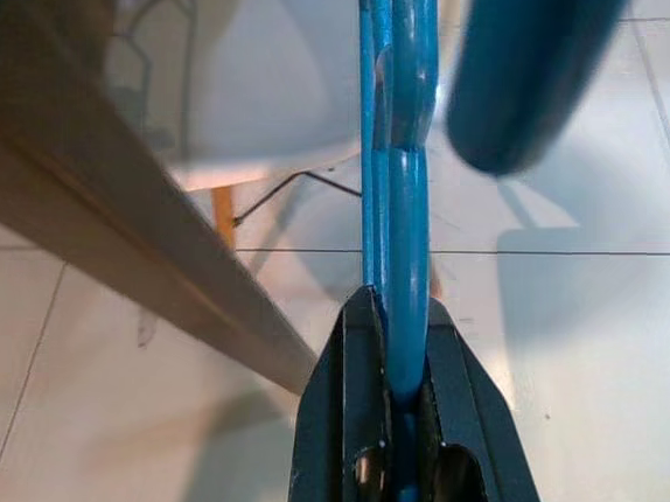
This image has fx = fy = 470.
In this image, the depth of pixel <413, 431> is roughly 72 mm.
From where the picture was taken, pixel <455, 367> is about 76 mm away.
Pixel <413, 431> and pixel <451, 266> are 715 mm apart.
In this image, the depth of pixel <428, 452> is roughly 68 mm.
The distance separating pixel <509, 39> and pixel <428, 452> is roughly 70 mm.
Measured from the camera, pixel <389, 334> is 72 mm away.
Seen from the camera, pixel <650, 426> lies at a depth of 637 mm.
A straight line from pixel <389, 334> to pixel <650, 426> would be 744 mm long.
